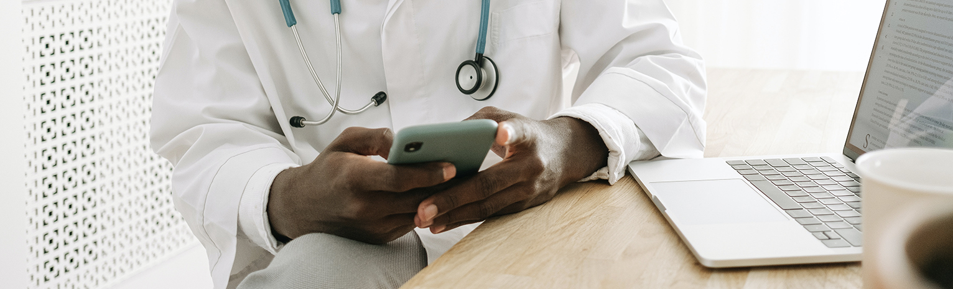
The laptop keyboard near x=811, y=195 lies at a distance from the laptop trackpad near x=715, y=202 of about 9.2 centimeters.
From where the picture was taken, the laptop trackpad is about 68.8 centimeters away.
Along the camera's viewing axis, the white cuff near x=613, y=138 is 78.1 centimeters out.
